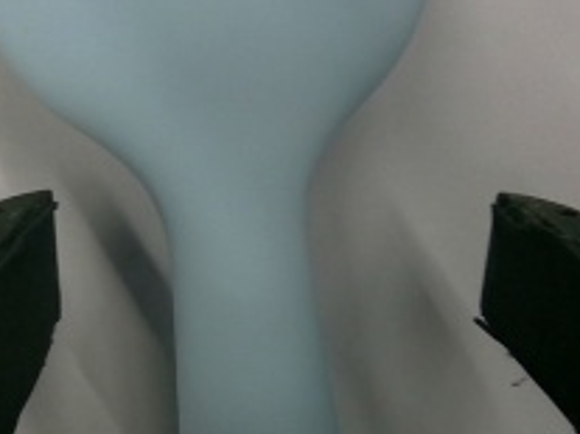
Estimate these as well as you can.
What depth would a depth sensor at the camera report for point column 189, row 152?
Around 84 millimetres.
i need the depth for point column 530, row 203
I'd estimate 90 millimetres.
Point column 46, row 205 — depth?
I'd estimate 83 millimetres.
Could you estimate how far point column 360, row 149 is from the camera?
I'd say 121 millimetres.
